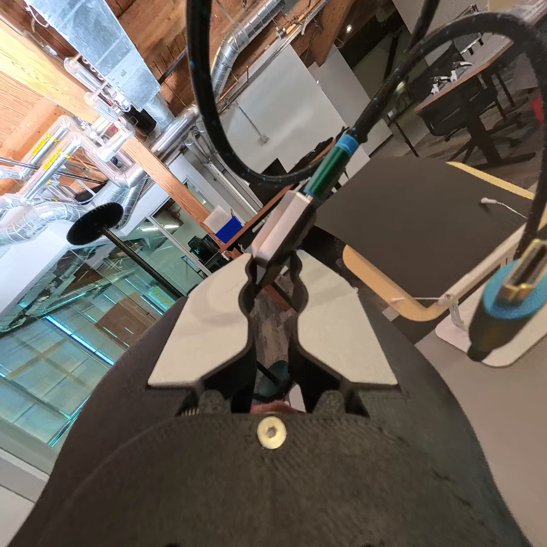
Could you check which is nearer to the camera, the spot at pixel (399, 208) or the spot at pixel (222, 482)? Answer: the spot at pixel (222, 482)
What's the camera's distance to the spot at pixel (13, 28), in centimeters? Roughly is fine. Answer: 140 centimetres
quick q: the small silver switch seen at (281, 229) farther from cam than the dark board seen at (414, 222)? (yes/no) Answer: no
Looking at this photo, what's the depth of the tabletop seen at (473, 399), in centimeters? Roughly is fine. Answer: 44 centimetres
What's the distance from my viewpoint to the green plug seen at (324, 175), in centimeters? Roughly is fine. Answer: 10 centimetres
